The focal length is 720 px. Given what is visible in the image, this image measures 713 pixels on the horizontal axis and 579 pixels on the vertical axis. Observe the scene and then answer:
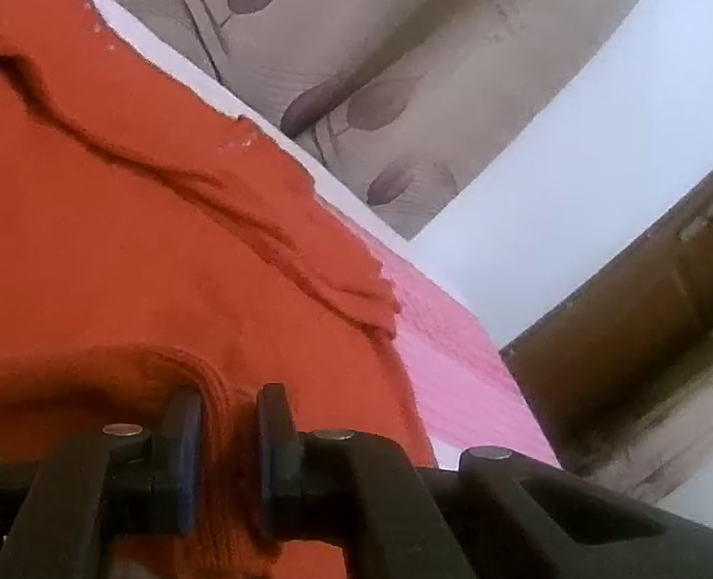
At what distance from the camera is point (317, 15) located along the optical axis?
679 mm

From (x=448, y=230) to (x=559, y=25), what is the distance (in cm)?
32.8

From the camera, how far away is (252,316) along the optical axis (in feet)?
1.281

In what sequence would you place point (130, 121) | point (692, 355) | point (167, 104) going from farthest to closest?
point (692, 355) > point (167, 104) > point (130, 121)

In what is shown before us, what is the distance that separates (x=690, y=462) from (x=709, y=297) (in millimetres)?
473

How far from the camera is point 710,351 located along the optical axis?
150.1 centimetres

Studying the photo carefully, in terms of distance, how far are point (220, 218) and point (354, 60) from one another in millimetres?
366

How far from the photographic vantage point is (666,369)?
1.568 m

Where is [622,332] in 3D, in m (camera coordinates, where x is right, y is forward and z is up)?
(0.548, 1.411, -0.093)

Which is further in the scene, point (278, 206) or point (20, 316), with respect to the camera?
point (278, 206)

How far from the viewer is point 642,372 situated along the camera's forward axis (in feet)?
5.173

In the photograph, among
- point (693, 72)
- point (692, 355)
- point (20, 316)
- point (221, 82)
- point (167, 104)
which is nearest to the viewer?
point (20, 316)

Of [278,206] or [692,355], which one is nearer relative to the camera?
[278,206]

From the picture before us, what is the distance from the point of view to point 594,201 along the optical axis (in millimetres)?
1072

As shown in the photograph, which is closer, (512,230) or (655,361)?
(512,230)

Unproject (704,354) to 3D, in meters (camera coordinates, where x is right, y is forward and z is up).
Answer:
(0.798, 1.508, -0.157)

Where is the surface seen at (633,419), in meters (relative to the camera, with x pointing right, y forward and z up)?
(0.637, 1.551, -0.301)

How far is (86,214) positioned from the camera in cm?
31.5

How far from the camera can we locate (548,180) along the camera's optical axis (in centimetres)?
99.7

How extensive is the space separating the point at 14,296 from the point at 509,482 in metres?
0.207

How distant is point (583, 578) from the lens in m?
0.067

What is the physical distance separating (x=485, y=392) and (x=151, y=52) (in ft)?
1.507

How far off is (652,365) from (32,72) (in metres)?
1.543
